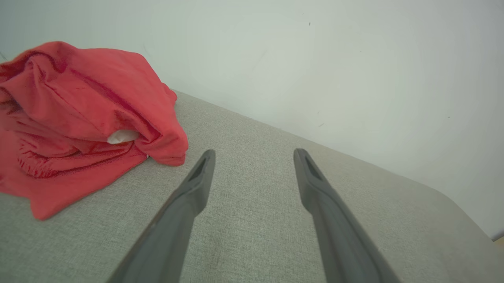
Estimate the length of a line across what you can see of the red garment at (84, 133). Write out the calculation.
True span ≈ 13.6 cm
Endpoints: (47, 42), (105, 185)
Apparent span = √((105 - 47)² + (185 - 42)²) = 154 px
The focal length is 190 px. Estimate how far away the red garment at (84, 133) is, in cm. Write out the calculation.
Depth = focal length × true span / apparent span = 190 × 13.6 / 154 = 16.8 cm
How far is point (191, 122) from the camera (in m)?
0.34
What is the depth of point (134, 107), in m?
0.18
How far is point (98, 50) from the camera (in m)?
0.18
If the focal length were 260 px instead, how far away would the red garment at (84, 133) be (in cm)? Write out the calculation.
Depth = focal length × true span / apparent span = 260 × 13.6 / 154 = 23.0 cm
